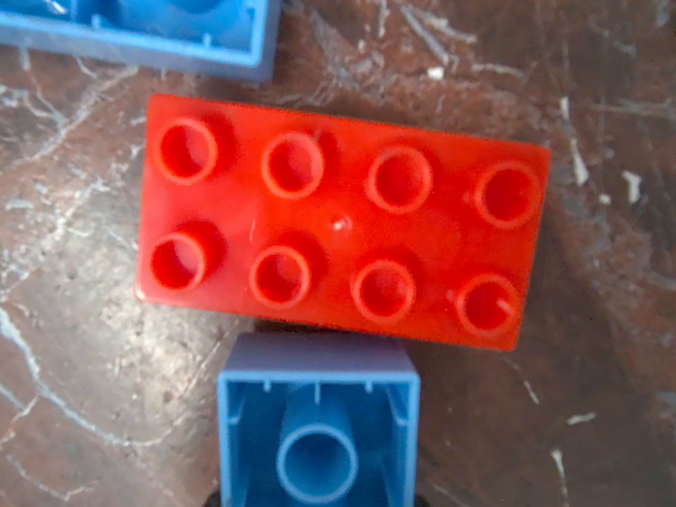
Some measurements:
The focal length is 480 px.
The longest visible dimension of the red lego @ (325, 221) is 6.3 cm.
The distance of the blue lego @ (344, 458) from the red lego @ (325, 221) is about 3.6 cm.
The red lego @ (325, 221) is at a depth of 7.7 cm.
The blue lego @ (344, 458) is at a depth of 7.9 cm.
